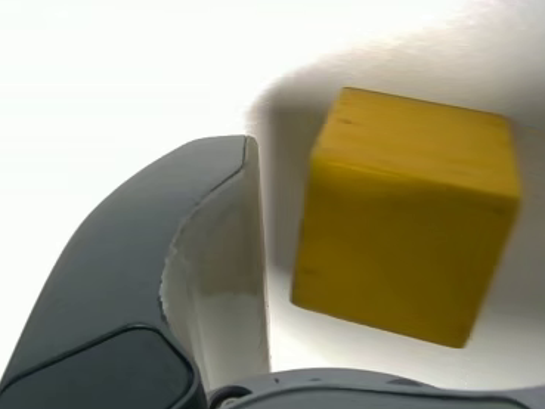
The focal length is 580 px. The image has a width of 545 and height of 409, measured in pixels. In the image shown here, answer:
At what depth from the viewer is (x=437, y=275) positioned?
11.8cm

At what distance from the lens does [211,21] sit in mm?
142

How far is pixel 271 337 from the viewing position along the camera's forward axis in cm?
19.5

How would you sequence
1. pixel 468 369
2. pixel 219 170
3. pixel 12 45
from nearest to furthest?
pixel 219 170 → pixel 12 45 → pixel 468 369

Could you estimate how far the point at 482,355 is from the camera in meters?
0.176

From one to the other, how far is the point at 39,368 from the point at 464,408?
4.9 centimetres

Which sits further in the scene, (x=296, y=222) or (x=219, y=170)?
(x=296, y=222)

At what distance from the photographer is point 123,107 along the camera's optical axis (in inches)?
6.36

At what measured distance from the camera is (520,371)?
6.91 inches

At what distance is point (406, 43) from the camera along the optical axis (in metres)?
0.132

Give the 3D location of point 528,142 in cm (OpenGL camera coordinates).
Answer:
(6.0, 1.5, -13.7)

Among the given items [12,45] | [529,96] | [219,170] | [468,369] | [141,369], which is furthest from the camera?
[468,369]

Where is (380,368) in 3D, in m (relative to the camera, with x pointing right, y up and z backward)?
(0.035, -0.053, -0.189)

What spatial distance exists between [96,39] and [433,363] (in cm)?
13.9

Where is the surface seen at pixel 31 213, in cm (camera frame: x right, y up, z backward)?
(-8.2, -0.3, -19.3)

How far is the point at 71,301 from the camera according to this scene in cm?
7.9

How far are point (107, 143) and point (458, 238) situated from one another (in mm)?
105

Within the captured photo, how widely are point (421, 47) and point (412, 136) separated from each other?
2.4 centimetres

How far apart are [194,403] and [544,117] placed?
0.107m

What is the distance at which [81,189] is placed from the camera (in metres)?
0.182

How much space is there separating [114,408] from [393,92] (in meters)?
0.101

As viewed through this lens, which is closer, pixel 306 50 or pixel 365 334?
pixel 306 50

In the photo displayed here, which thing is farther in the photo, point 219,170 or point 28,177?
point 28,177
